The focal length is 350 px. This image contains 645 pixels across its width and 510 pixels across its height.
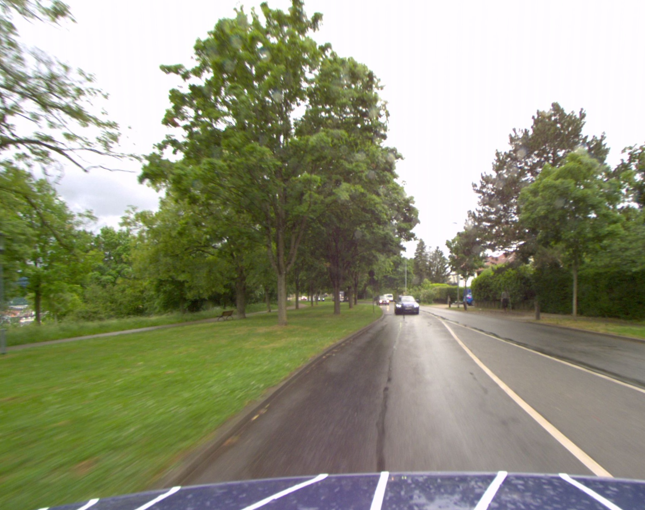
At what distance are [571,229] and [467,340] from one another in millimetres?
5797

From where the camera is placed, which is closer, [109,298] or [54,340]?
[54,340]

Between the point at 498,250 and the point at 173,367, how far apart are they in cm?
1920

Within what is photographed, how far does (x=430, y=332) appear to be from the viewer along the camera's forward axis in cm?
1373

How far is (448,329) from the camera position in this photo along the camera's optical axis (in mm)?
14360

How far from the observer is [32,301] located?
33.3m

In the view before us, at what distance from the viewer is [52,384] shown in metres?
7.14

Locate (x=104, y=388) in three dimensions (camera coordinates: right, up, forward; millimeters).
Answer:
(-3682, -2353, 6627)

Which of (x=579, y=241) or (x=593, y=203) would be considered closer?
(x=593, y=203)

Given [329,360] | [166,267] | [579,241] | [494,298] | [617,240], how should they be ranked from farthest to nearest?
[494,298] > [166,267] > [579,241] > [617,240] > [329,360]

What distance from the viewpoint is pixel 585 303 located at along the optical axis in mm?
15247

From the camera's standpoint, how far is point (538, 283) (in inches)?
809

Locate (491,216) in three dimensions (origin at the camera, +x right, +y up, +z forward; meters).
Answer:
(10.84, 2.51, 20.91)

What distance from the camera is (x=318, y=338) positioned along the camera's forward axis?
12.2 m

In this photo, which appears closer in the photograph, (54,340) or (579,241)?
(579,241)

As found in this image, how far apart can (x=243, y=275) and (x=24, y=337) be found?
36.8 ft

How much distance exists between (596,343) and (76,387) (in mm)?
12819

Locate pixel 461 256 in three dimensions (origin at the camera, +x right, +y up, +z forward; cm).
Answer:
(1234, -5, 2887)

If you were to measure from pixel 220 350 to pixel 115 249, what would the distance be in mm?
52503

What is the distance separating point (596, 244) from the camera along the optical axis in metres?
11.5

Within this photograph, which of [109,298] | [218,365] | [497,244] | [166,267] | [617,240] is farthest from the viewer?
[109,298]

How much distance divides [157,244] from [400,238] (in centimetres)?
1459

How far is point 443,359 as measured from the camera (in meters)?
8.07
